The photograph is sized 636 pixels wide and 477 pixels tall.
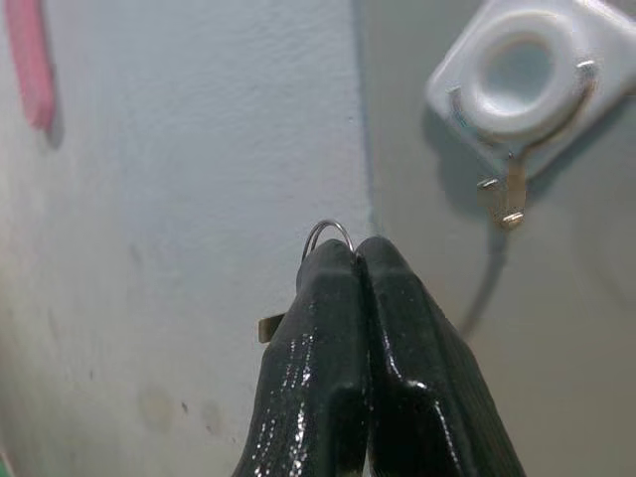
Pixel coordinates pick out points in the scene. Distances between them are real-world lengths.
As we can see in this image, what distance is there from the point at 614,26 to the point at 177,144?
9.32 inches

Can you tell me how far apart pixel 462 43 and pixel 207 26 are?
159mm

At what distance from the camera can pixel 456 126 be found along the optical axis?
0.422 feet

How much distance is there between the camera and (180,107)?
0.847ft

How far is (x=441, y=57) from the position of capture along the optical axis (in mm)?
130

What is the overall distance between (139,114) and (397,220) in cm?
23.7

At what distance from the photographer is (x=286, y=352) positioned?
6.3 cm

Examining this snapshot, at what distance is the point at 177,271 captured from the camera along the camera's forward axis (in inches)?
11.48

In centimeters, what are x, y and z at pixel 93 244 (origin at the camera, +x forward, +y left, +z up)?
(41.7, 23.2, -1.1)

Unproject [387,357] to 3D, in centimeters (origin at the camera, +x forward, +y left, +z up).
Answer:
(6.2, -1.1, -1.9)

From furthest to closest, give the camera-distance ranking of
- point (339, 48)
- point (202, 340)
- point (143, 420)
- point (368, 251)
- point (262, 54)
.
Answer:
point (143, 420) > point (202, 340) > point (262, 54) > point (339, 48) > point (368, 251)

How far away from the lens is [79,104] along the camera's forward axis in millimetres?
386

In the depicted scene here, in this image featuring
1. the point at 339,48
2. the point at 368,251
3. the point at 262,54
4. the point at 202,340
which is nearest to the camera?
the point at 368,251

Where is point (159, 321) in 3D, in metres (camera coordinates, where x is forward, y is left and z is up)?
(0.325, 0.128, -0.071)

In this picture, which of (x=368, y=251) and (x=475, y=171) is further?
(x=475, y=171)

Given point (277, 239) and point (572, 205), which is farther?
point (277, 239)

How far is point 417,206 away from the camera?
0.146 metres

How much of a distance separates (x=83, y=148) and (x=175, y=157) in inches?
7.40

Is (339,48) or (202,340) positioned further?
(202,340)

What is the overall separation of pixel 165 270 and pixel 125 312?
0.346 ft

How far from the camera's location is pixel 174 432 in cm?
33.4

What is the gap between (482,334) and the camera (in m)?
0.134

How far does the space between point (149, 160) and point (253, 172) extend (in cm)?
12.9
